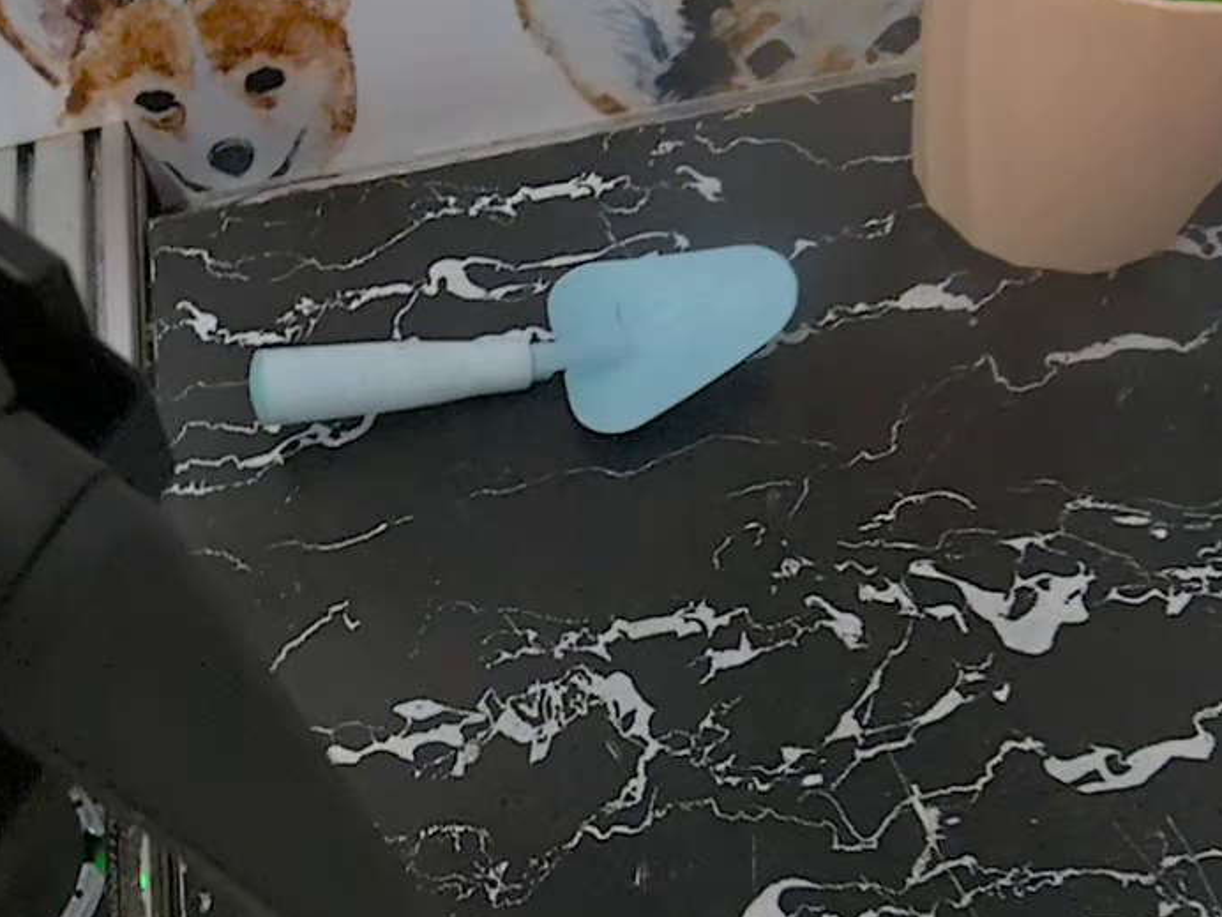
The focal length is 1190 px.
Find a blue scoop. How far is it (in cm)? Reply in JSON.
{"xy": [661, 322], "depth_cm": 42.5}
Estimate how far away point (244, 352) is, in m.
0.455
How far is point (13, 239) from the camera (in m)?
0.102
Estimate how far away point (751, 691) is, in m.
0.383
